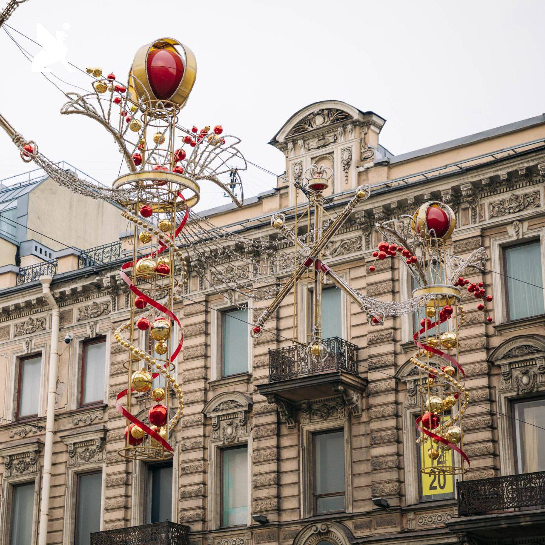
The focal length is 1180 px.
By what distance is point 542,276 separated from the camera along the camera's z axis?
941 inches

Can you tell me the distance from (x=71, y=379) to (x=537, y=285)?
12.1 m

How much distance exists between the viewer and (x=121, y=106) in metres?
14.1

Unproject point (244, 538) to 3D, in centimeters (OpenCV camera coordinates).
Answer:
(-60, 575, 2555)

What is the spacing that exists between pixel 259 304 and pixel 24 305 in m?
7.30

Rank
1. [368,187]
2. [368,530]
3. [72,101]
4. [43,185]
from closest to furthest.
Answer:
[72,101] → [368,187] → [368,530] → [43,185]

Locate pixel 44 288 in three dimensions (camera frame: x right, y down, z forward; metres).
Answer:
(-5.84, 0.40, 30.17)

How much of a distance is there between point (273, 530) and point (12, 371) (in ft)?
30.6

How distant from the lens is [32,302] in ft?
101

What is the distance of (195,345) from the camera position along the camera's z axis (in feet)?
91.2

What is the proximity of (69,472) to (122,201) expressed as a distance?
16042 mm

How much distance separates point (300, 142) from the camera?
27797mm

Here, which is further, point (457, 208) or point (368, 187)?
point (457, 208)

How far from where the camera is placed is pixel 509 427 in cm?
2314

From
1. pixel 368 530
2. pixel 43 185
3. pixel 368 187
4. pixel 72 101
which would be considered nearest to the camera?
pixel 72 101

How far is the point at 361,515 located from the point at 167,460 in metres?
5.46

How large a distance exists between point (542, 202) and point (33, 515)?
14.3m

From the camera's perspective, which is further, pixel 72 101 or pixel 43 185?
pixel 43 185

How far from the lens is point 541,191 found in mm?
24078

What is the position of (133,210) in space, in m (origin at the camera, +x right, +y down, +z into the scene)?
(-1.66, -0.74, 14.09)

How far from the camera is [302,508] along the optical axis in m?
25.0

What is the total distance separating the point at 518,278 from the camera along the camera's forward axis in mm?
24281

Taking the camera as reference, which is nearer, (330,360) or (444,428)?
(444,428)
